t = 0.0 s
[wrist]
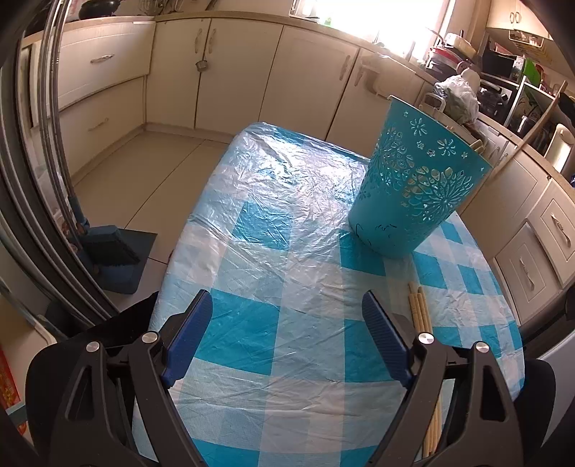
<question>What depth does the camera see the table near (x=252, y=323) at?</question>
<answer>151 mm</answer>
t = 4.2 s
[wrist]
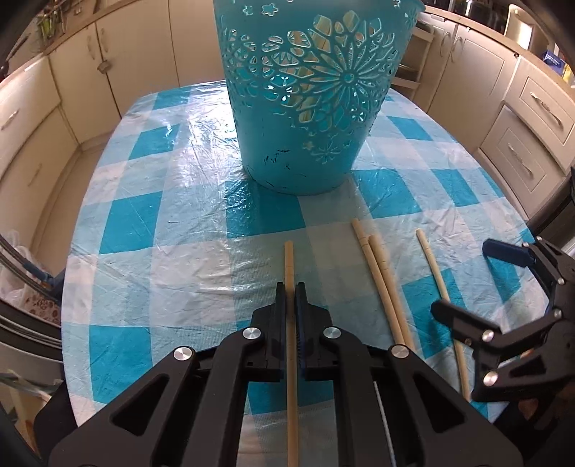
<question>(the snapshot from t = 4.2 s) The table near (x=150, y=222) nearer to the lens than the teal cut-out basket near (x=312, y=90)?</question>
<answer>no</answer>
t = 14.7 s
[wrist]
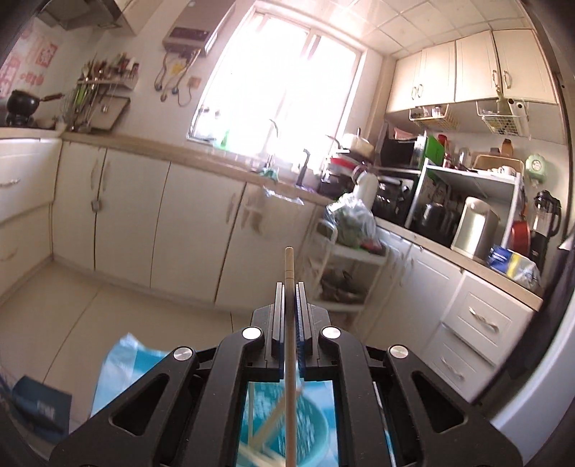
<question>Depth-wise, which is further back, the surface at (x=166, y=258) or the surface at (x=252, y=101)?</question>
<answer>the surface at (x=252, y=101)</answer>
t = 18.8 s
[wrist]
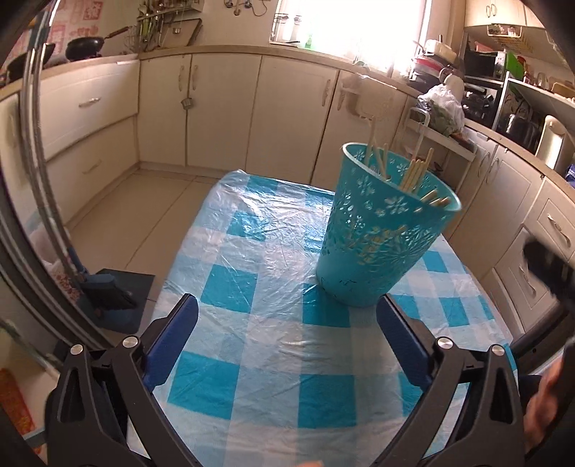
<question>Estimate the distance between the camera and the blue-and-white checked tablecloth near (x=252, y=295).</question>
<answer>236 mm</answer>
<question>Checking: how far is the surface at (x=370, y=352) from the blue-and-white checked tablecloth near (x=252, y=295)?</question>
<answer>146 mm</answer>
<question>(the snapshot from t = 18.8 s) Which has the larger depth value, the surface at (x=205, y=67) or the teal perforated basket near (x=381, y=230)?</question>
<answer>the surface at (x=205, y=67)</answer>
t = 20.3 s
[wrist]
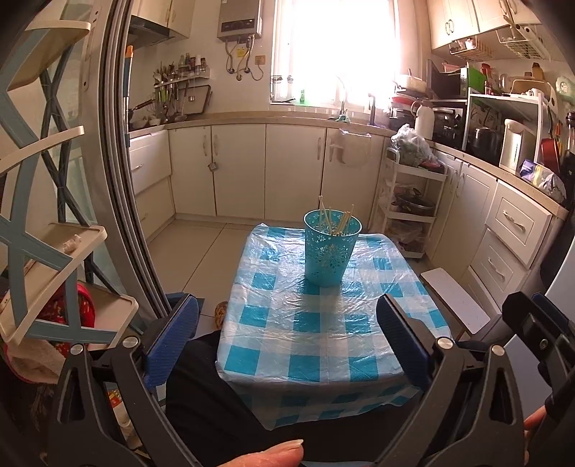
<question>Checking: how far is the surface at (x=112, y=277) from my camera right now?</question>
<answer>426 mm</answer>
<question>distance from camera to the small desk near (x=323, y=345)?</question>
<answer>387 mm</answer>
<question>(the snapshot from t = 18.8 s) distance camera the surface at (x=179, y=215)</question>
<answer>956 mm</answer>
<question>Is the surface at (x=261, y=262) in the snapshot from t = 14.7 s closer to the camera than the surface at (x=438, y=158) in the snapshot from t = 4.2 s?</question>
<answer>no</answer>
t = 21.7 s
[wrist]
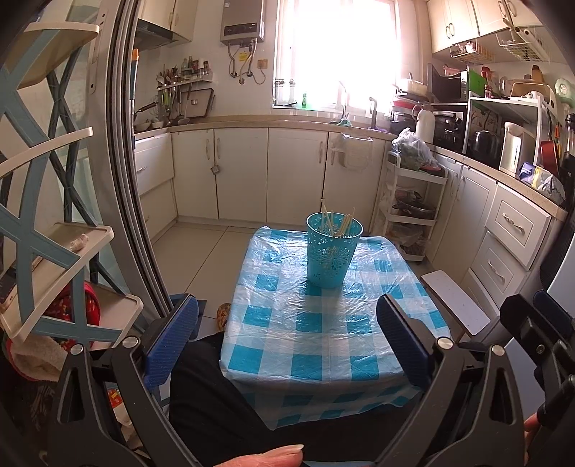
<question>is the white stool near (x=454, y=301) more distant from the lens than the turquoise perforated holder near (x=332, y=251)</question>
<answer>yes</answer>
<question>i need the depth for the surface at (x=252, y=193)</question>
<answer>1488 mm</answer>
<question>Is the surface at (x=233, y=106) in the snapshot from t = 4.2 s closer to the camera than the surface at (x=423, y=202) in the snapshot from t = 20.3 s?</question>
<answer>yes</answer>
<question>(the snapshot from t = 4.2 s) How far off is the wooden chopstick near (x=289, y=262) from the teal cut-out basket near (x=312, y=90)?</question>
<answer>102 mm</answer>
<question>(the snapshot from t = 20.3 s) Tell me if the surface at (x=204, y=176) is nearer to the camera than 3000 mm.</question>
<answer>yes</answer>
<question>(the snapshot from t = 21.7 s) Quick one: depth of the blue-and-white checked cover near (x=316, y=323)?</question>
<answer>445 mm</answer>
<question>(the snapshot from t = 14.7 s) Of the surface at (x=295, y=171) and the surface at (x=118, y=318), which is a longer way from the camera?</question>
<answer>the surface at (x=295, y=171)</answer>
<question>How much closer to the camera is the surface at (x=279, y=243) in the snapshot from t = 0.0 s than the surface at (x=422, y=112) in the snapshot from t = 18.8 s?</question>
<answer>505 mm</answer>
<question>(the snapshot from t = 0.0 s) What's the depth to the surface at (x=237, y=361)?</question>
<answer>128 mm</answer>
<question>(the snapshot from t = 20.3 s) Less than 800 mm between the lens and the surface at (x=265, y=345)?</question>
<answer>yes</answer>
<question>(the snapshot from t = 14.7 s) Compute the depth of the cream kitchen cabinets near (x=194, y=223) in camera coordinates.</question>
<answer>975 mm</answer>
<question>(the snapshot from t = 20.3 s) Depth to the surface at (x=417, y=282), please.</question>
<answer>532 mm</answer>
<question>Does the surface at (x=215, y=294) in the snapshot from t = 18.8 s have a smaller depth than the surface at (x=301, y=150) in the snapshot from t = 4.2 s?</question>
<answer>no</answer>
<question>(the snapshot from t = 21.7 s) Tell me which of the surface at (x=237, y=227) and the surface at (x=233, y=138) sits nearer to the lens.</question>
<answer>the surface at (x=233, y=138)</answer>
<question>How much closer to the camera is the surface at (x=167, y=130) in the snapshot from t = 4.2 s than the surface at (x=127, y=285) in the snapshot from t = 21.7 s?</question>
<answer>233 mm</answer>
